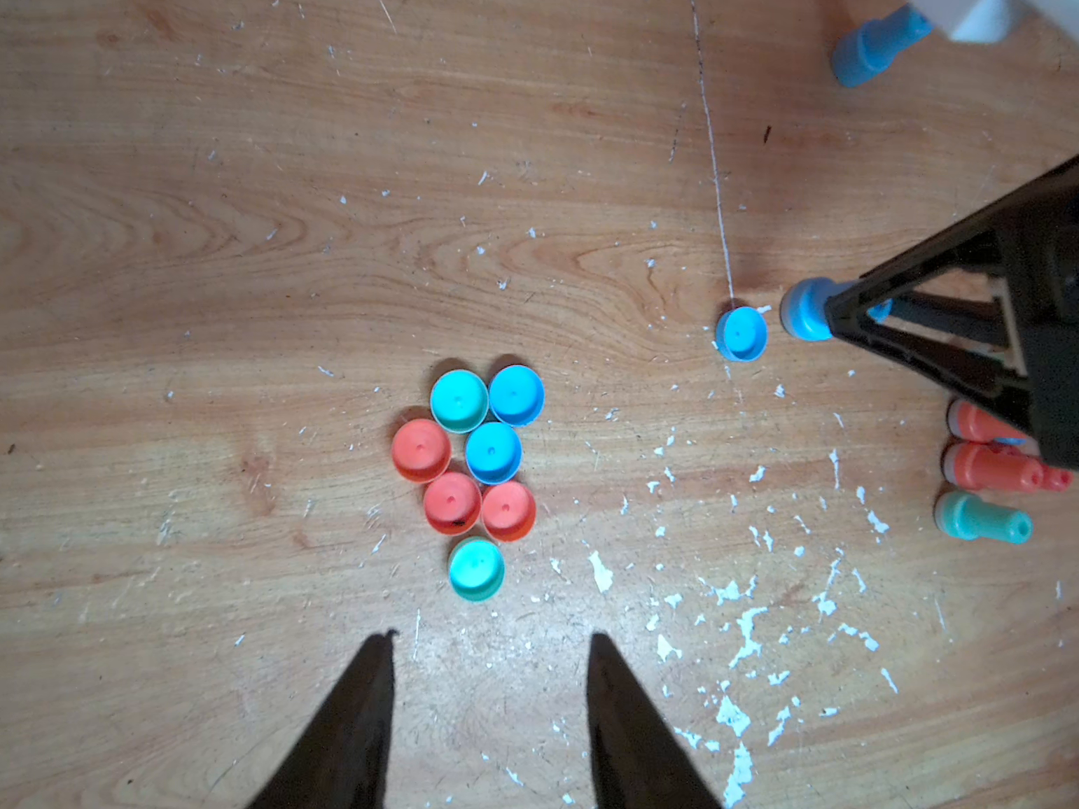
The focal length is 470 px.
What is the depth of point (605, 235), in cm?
23.4
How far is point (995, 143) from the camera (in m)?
0.293
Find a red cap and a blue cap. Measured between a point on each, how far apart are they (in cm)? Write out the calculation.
Red cap: at (451, 502), depth: about 21.5 cm
Blue cap: at (517, 385), depth: about 22.1 cm
Offset across the image: about 5.8 cm
Depth offset = 22.1 - 21.5 = 0.6 cm
Total distance = sqrt(offset across the image^2 + depth offset^2) = sqrt(5.8^2 + 0.6^2) = 5.8 cm
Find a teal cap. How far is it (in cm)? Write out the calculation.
Location: (461, 391)
Opposite edges: (430, 401), (487, 401)
Size in the image = 487 - 430 = 57 px
Real size: about 2.6 cm
Depth = focal length * real size / size in the image = 470 * 2.6 / 57 = 21.4 cm
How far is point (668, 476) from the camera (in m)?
0.244
